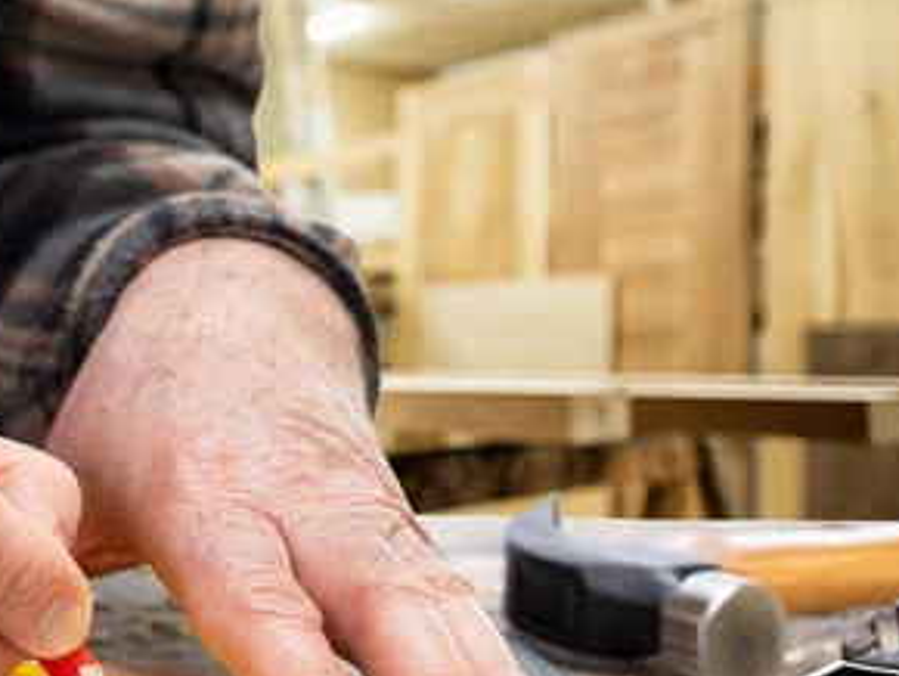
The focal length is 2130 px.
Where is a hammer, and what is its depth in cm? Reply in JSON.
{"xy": [643, 606], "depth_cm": 59.3}
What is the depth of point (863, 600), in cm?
64.6
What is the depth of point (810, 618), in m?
0.662
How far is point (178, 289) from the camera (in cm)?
61.5
